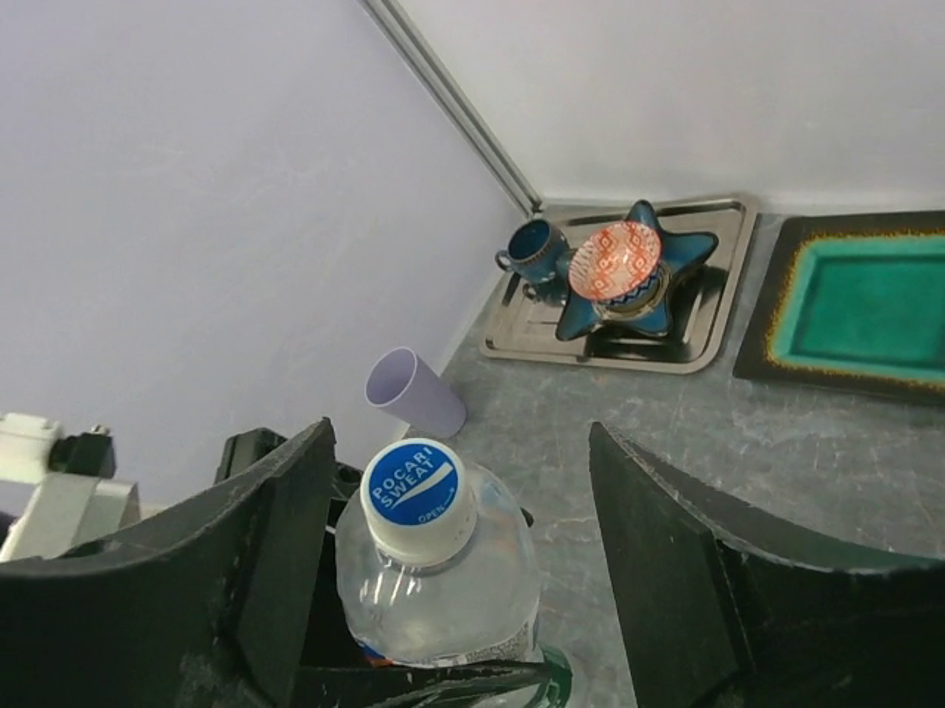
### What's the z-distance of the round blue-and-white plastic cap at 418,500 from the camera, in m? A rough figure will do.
Approx. 0.15 meters.

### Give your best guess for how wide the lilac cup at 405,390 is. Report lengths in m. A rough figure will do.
Approx. 0.07 meters.

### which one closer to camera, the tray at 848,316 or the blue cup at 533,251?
The tray.

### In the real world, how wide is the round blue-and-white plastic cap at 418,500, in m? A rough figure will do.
Approx. 0.03 meters.

